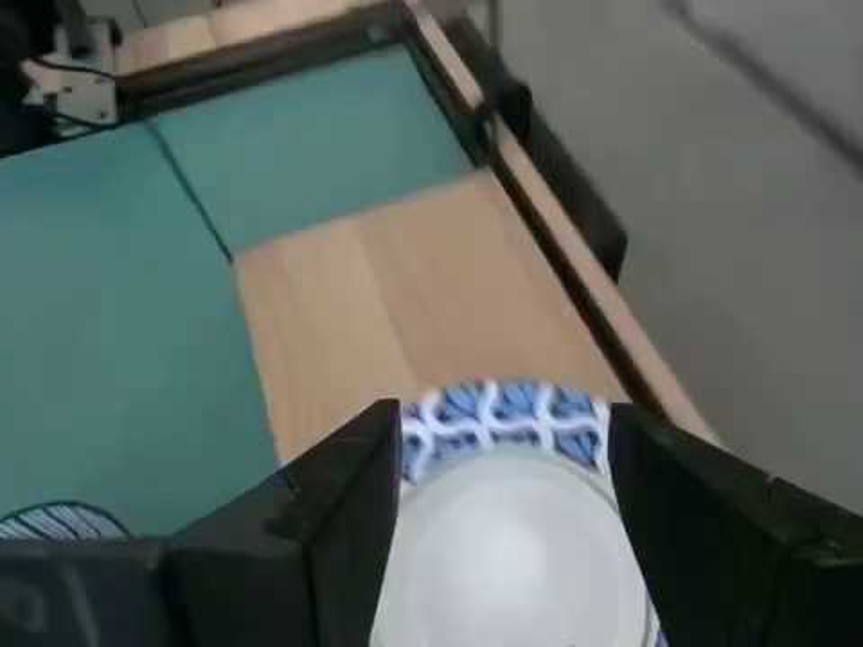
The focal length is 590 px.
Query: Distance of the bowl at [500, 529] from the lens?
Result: Depth: 267 mm.
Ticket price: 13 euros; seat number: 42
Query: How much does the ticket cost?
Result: The ticket costs 13 euros.
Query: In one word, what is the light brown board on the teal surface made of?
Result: Wood
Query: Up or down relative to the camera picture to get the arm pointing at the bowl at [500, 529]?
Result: Shift down, then it points at the bowl at [500, 529].
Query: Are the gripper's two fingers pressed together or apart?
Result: Apart
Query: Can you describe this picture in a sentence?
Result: A black gripper is around a round white item with a blue and white patterned side, above a teal surface with a light wooden board on it.
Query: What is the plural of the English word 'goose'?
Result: Geese
